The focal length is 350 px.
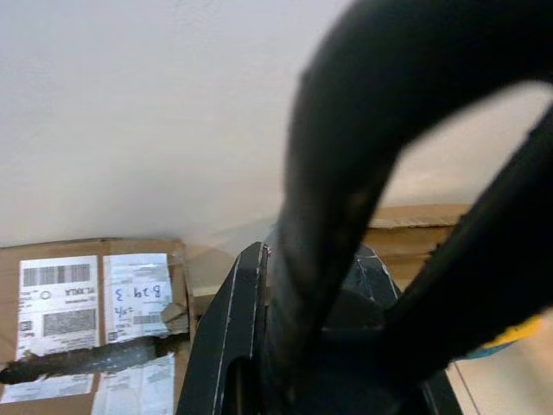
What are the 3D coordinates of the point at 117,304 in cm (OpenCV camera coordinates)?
(-23.5, 14.1, 50.1)

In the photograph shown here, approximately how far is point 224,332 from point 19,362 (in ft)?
1.71

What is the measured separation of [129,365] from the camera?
47.3 centimetres

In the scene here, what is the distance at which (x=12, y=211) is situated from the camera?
436mm

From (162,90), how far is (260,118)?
0.11 meters

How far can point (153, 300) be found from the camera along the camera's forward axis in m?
0.51

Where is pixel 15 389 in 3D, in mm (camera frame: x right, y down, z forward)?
(-319, 221, 420)

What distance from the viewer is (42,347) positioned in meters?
0.46

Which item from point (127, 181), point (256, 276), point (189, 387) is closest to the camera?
point (189, 387)

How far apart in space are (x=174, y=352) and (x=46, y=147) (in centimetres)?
31.3

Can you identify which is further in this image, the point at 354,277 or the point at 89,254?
the point at 89,254

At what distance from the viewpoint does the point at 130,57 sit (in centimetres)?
31.3

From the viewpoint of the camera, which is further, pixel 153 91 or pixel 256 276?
pixel 153 91

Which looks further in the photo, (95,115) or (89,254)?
(89,254)

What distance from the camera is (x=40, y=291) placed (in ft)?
1.56

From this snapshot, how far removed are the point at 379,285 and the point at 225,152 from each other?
1.211 feet

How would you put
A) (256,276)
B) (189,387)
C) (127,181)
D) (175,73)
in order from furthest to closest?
(127,181) > (175,73) > (256,276) > (189,387)

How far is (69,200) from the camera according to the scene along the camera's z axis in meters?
0.44

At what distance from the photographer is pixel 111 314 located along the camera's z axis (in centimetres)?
49.6

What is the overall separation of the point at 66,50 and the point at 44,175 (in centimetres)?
16.8

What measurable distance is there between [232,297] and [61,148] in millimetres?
382

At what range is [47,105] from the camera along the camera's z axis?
0.33 metres

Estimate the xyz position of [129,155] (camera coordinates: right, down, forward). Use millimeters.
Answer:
(-173, -60, 399)
